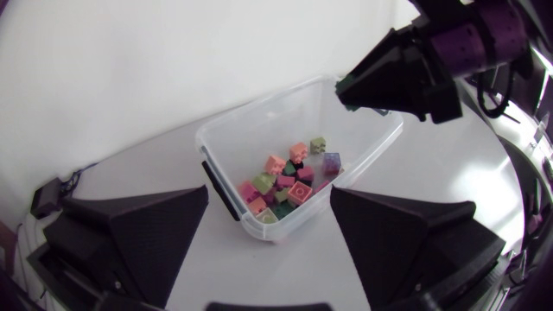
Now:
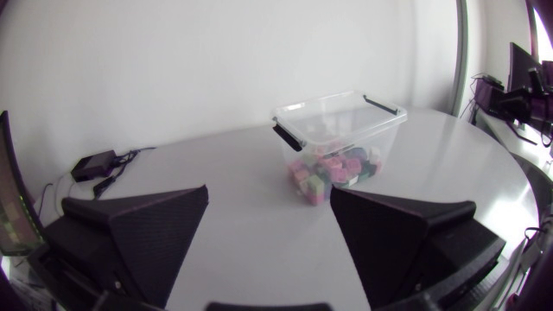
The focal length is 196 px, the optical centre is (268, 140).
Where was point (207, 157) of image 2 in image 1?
[146, 175]
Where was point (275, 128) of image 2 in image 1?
[203, 164]
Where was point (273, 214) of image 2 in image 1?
[227, 261]
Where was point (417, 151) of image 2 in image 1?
[401, 143]
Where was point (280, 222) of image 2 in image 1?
[237, 271]
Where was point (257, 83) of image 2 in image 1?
[191, 67]
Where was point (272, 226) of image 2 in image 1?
[228, 277]
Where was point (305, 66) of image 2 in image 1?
[253, 36]
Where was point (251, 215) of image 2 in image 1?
[203, 262]
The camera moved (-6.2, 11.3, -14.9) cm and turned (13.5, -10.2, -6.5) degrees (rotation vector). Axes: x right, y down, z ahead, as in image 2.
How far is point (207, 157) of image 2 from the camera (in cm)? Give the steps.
Same point in image 1: (146, 175)
Lens distortion: too large to triangulate
Depth ≈ 61.6 cm
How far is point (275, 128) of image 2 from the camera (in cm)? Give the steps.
Same point in image 1: (203, 164)
Lens distortion: small
Without the rotation = (203, 164) rotated by (-13.5, 10.2, 6.5) degrees = (233, 205)
Shift in y = 205 - 128 = 77 px
Pixels from centre = 205 - 140 = 65 px
Depth = (focal length × move down - pixels from centre × move ahead) / shift = (196 × 11.3 - 65 × (-14.9)) / 77 = (2214.8 - (-968.5)) / 77 = 3183.3 / 77 = 41.3 cm
